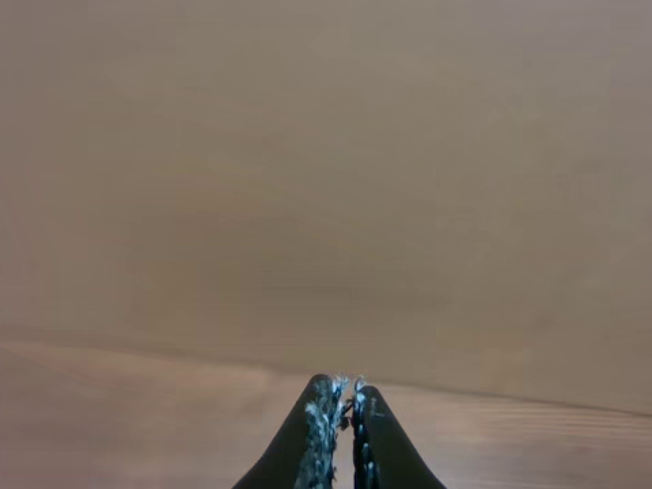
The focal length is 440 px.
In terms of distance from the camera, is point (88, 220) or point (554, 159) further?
point (88, 220)

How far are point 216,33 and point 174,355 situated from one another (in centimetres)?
50.0

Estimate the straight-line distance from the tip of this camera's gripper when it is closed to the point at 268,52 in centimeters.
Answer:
36.5

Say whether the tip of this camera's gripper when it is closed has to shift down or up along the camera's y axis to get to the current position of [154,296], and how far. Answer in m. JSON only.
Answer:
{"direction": "down", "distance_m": 0.038}

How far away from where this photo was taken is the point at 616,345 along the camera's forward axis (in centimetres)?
61.3

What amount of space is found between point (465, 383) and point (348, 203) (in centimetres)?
39.5

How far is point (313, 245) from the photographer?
0.536 m

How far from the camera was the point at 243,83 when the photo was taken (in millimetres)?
413

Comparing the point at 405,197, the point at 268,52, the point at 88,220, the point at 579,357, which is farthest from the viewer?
the point at 579,357

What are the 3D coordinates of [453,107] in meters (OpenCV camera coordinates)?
(0.120, -0.128, 0.408)

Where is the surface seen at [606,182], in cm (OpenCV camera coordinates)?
(29.4, -6.5, 44.3)

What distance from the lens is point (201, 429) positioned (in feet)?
2.063

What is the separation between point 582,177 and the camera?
0.443m

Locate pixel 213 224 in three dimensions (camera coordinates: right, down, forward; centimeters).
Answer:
(-13.1, -2.3, 52.8)

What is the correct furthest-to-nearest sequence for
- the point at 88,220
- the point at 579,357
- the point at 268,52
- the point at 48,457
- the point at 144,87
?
the point at 579,357
the point at 48,457
the point at 88,220
the point at 144,87
the point at 268,52

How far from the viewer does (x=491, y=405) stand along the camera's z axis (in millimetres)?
709

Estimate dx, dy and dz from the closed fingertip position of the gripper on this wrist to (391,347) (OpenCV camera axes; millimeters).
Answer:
(94, 118, 557)

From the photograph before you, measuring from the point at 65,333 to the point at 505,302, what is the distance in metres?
0.649

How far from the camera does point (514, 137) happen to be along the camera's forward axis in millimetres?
422

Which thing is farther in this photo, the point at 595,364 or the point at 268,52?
the point at 595,364

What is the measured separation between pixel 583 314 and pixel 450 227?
0.814ft

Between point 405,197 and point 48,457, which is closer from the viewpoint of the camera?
point 405,197

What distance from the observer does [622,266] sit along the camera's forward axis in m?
0.517

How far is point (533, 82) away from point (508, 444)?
0.542 m

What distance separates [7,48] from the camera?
41.4cm

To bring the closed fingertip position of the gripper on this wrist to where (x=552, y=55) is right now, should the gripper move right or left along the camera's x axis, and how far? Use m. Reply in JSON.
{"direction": "right", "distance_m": 0.191}

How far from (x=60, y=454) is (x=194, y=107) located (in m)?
0.481
